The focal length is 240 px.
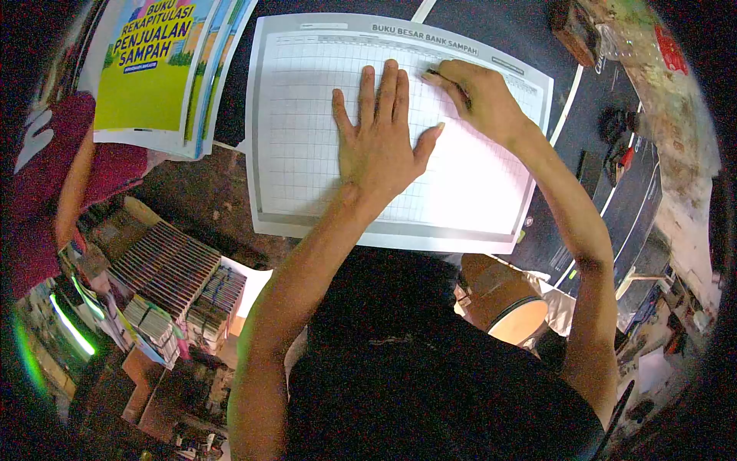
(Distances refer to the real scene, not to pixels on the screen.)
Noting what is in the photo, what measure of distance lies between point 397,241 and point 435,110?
0.651ft

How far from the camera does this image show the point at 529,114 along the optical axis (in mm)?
262

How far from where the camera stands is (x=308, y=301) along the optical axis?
252 mm

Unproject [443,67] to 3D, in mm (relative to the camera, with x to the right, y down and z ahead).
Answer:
(82, -178, 204)

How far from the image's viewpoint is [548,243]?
37.4 cm

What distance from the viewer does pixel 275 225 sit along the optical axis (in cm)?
33.2

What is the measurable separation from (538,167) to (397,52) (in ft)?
0.730

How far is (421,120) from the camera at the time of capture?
272 millimetres

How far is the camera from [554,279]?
427 mm

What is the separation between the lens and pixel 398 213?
327 mm

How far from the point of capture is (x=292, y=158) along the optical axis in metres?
0.284

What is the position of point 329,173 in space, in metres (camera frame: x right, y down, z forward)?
(-0.049, -0.072, 0.295)

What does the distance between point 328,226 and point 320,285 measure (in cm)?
6.9

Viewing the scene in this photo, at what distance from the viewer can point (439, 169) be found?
0.998 ft

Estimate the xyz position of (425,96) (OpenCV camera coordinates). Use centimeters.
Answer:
(7.2, -16.7, 25.7)
